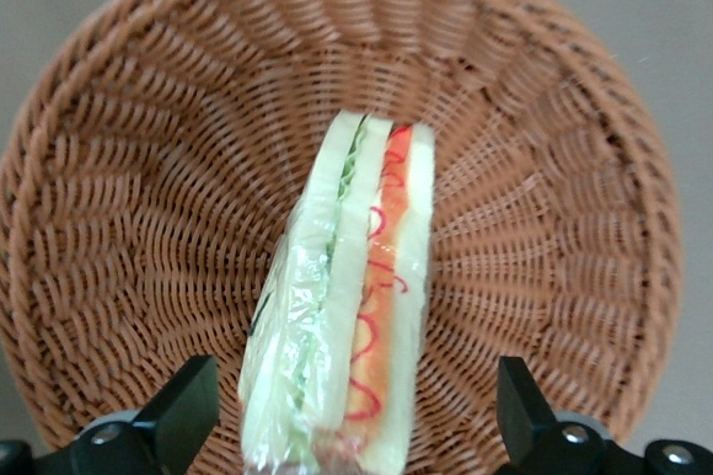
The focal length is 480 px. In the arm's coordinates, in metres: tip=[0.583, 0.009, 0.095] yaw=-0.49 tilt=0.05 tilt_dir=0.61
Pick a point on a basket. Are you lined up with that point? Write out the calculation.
Basket: at (167, 133)
Where the gripper would land: (361, 363)
Error right in the picture: about -0.097 m
Error up in the picture: about 0.082 m
Picture right, in the arm's axes = (cos(yaw), sin(yaw)) = (cos(-0.49), sin(-0.49)) = (0.882, -0.471)
Picture up, in the arm's axes = (-sin(yaw), cos(yaw)) = (0.471, 0.882)
Move = error right * picture right + error up * picture up = -0.097 * (0.882, -0.471) + 0.082 * (0.471, 0.882) = (-0.047, 0.118) m
Goal = tip + move = (0.583, 0.009) + (-0.047, 0.118) = (0.536, 0.127) m
Distance to move = sqrt((-0.047)^2 + 0.118^2) = 0.127 m
Lined up (within 0.02 m)? 0.127 >= 0.02, so no
